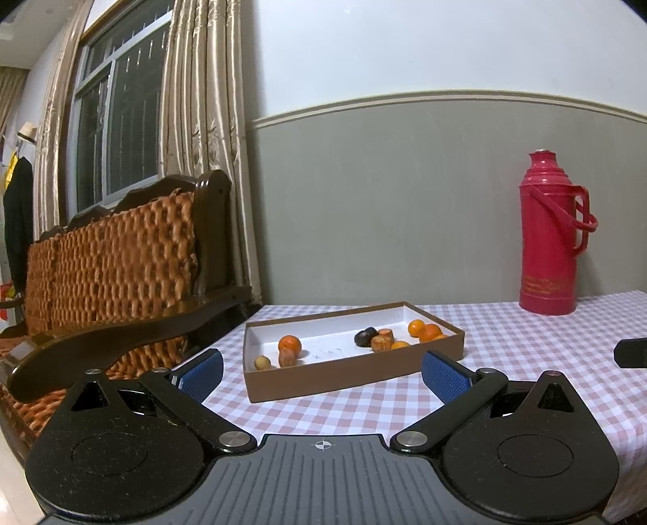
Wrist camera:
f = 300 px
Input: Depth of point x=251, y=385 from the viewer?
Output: About 35.8 cm.
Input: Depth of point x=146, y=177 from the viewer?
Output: About 126.6 cm.
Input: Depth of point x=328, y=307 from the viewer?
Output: About 78.4 cm.
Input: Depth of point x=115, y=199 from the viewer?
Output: About 118.0 cm.
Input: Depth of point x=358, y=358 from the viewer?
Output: About 38.5 cm.
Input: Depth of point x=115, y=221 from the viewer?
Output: About 85.1 cm.
